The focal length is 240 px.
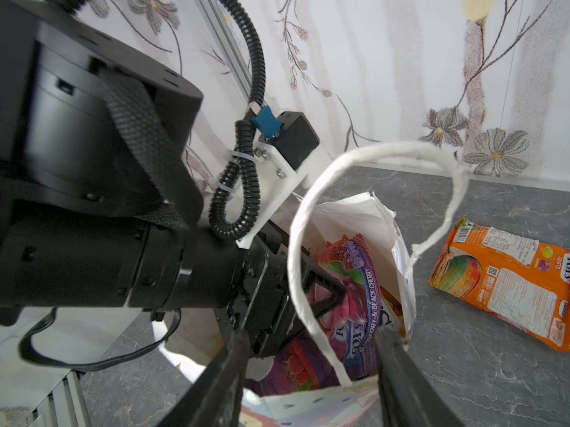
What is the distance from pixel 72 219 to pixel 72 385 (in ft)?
2.060

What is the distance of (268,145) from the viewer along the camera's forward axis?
0.153 m

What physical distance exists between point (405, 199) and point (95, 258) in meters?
0.498

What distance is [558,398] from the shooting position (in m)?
0.234

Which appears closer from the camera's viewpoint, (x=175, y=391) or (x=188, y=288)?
(x=188, y=288)

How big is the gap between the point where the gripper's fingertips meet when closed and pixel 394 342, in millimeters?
33

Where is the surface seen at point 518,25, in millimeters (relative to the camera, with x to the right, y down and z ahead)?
(331, -251, 301)

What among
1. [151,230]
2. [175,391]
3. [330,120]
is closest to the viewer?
[151,230]

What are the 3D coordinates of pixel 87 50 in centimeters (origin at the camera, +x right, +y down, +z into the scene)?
(-6.8, -5.4, 9.0)

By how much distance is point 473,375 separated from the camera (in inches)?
10.89

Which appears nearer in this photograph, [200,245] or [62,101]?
[62,101]

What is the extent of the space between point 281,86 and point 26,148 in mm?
633

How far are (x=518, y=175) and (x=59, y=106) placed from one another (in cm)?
62.3

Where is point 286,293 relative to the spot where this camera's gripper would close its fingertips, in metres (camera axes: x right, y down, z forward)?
(-0.007, 0.001, 0.065)

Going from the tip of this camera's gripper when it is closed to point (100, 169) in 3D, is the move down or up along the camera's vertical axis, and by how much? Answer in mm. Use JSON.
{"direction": "up", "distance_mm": 65}

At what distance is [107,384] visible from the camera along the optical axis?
0.520m

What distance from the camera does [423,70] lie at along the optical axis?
1.362 ft

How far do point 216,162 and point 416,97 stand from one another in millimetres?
530

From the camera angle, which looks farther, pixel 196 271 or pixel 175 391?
pixel 175 391

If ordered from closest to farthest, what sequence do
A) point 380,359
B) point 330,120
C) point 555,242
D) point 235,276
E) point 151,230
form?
point 380,359 < point 151,230 < point 235,276 < point 555,242 < point 330,120

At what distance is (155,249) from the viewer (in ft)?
0.466

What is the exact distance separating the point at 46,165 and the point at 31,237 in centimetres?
3.3

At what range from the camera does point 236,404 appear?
72mm

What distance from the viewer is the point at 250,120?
143 millimetres

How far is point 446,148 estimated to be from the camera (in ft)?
1.570

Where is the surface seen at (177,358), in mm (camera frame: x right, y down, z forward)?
(-66, 84, 161)

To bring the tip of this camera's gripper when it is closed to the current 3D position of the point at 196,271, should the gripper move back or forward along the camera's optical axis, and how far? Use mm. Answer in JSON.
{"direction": "forward", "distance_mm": 58}
